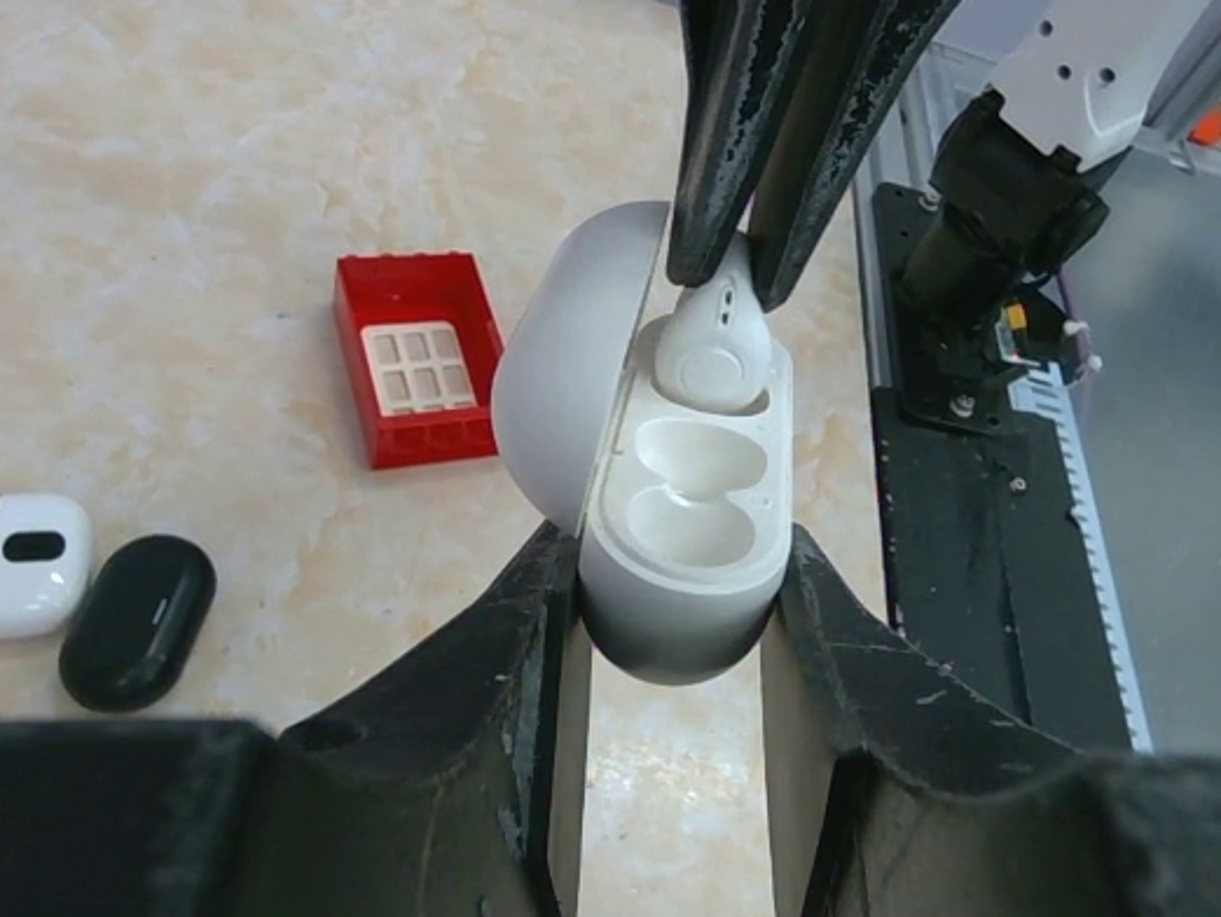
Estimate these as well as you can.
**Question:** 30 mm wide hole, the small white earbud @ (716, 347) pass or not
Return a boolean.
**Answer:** True

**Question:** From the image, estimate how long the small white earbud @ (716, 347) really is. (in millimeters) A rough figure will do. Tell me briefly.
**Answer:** Around 24 mm, longest side.

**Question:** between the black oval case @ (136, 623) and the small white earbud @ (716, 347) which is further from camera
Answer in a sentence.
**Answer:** I think the black oval case.

